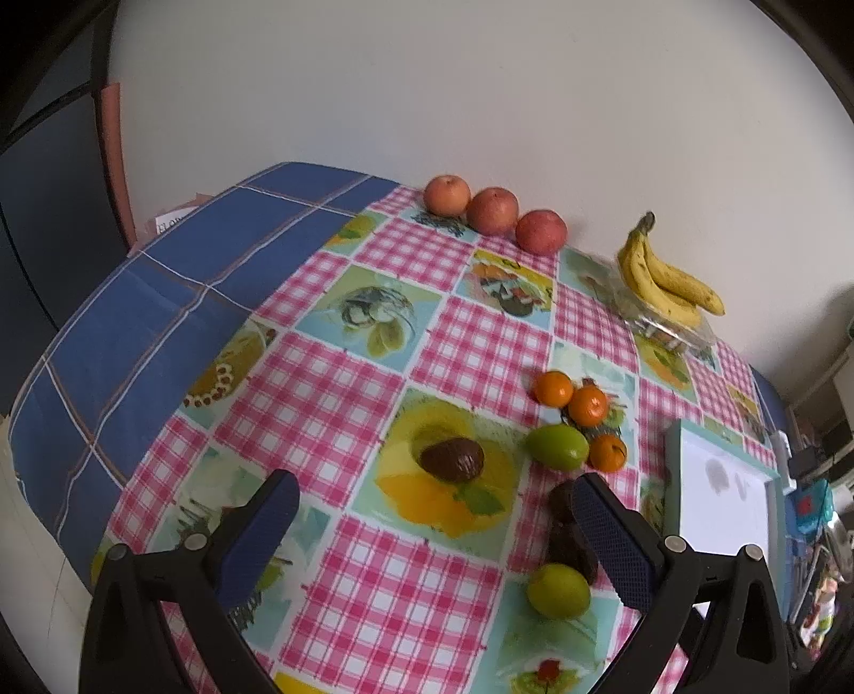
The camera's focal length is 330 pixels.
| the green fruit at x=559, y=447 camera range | 24 centimeters |
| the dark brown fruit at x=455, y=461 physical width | 4 centimeters |
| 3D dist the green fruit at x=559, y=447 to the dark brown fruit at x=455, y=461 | 9 centimeters |
